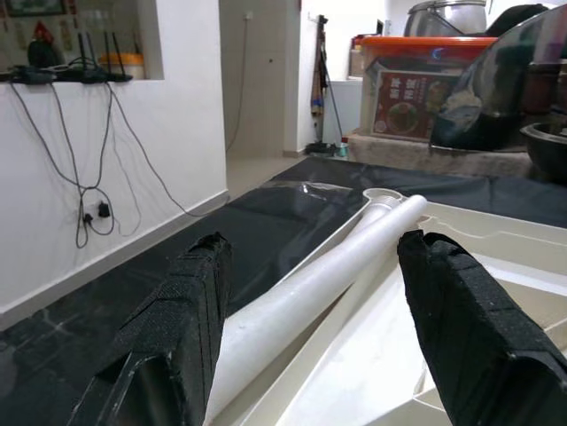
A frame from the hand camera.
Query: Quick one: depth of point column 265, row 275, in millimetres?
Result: Close to 369 millimetres.
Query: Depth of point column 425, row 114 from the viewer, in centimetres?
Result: Looks like 100.0 centimetres.
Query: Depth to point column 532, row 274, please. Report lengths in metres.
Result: It's 0.362 metres away.
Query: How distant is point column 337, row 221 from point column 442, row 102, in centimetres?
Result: Around 67.3 centimetres.
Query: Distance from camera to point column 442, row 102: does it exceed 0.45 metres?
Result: yes
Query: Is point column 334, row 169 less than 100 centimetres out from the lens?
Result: yes
